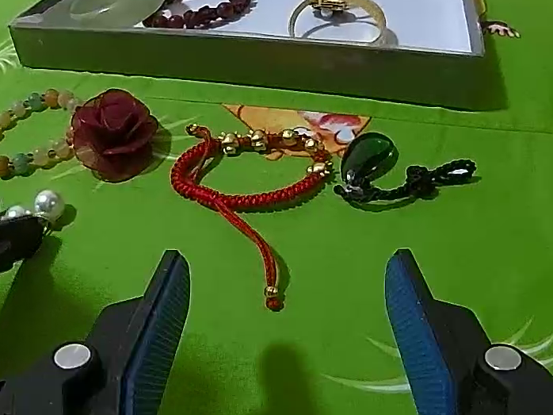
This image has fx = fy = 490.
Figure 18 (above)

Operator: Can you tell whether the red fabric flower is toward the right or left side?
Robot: left
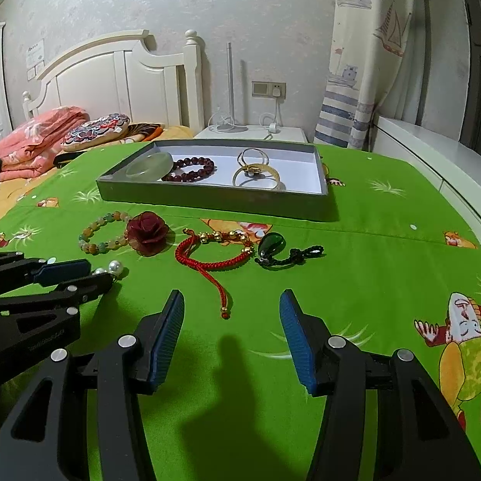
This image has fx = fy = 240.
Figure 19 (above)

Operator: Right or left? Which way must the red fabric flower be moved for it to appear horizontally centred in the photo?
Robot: right
